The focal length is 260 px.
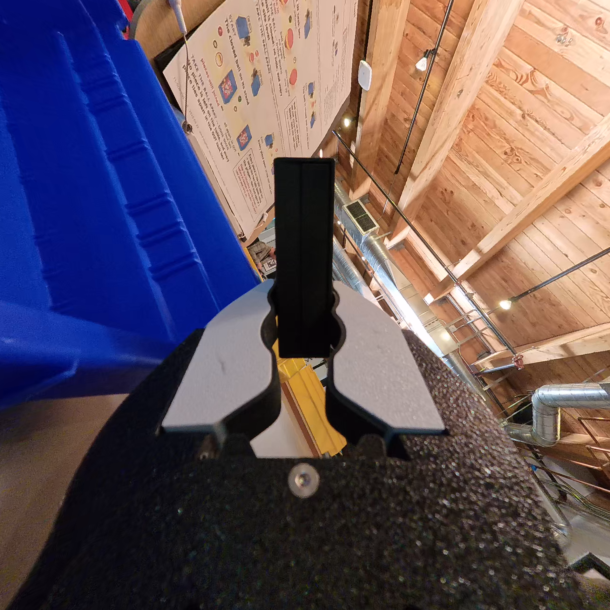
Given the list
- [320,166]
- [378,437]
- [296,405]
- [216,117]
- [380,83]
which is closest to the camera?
[378,437]

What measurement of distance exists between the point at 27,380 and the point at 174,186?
13.4cm

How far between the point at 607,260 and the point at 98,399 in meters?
3.383

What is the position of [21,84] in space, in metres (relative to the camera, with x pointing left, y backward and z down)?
(0.198, -0.178, -0.154)

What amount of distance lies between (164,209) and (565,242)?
134.18 inches

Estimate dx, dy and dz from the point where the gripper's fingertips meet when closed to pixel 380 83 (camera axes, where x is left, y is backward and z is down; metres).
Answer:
(-0.966, -3.131, -2.820)

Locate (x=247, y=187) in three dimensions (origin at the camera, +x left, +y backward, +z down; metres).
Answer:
(0.093, -0.417, -0.191)

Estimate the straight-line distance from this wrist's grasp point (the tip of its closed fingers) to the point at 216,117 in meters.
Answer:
0.281

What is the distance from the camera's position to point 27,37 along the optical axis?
19.1cm

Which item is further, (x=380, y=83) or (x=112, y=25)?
(x=380, y=83)

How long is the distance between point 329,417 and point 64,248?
0.549ft

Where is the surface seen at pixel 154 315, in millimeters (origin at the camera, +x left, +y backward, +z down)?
(78, -132, 5)

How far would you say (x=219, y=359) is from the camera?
0.080 m

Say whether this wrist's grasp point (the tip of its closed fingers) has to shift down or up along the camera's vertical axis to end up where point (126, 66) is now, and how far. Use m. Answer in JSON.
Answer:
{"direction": "up", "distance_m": 0.169}

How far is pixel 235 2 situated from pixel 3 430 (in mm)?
384

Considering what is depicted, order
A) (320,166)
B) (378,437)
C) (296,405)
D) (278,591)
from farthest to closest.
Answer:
(296,405), (320,166), (378,437), (278,591)

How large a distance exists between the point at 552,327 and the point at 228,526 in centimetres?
406.3

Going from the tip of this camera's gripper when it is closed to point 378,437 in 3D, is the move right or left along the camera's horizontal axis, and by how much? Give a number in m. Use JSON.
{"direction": "right", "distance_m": 0.018}

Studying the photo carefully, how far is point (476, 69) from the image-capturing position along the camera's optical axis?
2223 mm

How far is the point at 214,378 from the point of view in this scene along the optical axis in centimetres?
7.4

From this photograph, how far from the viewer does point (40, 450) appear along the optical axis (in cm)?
9.8

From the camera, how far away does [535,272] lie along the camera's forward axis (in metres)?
2.795

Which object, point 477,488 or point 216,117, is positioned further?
point 216,117

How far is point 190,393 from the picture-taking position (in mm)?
70

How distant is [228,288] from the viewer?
5.59 inches

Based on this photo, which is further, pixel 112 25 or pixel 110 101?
pixel 112 25

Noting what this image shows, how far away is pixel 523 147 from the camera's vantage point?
233.3cm
